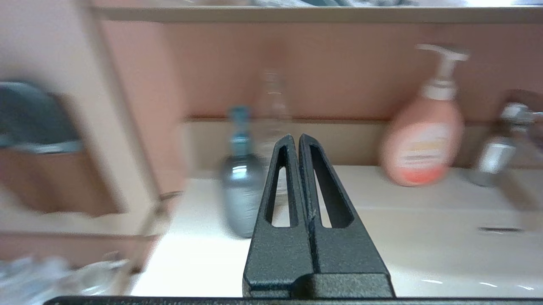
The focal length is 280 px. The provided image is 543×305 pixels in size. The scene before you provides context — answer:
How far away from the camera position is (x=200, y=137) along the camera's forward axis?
0.493m

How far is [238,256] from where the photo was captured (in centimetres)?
41.8

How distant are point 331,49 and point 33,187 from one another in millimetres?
633

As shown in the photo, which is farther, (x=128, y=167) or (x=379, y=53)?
(x=128, y=167)

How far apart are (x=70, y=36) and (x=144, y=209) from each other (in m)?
0.387

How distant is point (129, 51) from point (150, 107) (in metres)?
0.097

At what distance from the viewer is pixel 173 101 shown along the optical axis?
45.7 centimetres

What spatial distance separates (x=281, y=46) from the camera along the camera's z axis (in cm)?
39.6

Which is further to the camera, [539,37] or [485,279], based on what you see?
[485,279]

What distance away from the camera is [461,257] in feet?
1.423

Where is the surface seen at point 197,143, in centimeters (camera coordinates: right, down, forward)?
(-13.3, -2.5, 50.1)

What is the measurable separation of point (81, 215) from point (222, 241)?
0.435 meters

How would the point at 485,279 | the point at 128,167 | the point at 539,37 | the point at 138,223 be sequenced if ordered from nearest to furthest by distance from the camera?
the point at 539,37 → the point at 485,279 → the point at 128,167 → the point at 138,223

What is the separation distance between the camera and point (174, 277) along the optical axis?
1.278 ft

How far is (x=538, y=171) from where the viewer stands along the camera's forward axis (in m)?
0.462

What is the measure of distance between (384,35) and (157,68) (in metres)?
0.334

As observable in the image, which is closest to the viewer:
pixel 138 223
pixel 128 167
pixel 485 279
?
pixel 485 279

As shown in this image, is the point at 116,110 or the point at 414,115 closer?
the point at 414,115

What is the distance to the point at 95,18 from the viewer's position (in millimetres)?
370

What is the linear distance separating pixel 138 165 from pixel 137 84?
0.178 m

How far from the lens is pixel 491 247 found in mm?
425

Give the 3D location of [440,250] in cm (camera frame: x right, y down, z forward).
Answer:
(27.2, 15.0, 43.4)

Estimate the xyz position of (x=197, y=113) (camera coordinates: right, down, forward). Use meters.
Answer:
(-0.126, -0.075, 0.472)
